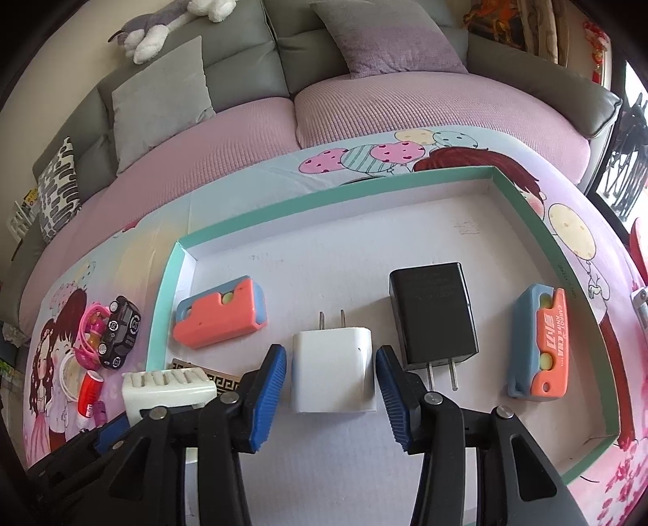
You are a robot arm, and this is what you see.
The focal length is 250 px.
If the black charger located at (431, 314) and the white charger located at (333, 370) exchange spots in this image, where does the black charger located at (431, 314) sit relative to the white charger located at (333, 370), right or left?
left

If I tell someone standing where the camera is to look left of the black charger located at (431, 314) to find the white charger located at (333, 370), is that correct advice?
yes

